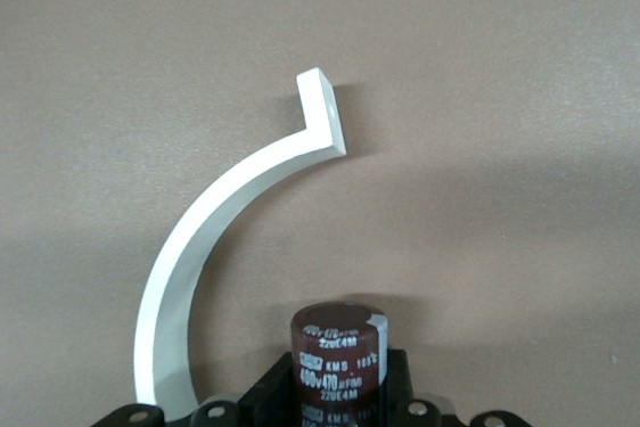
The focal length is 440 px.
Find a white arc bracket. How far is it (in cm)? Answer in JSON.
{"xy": [163, 378], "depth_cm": 15.2}
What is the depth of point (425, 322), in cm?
16.4
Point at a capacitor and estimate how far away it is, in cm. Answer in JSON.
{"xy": [337, 337], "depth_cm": 12.7}
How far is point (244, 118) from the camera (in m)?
0.162
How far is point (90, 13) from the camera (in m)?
0.163
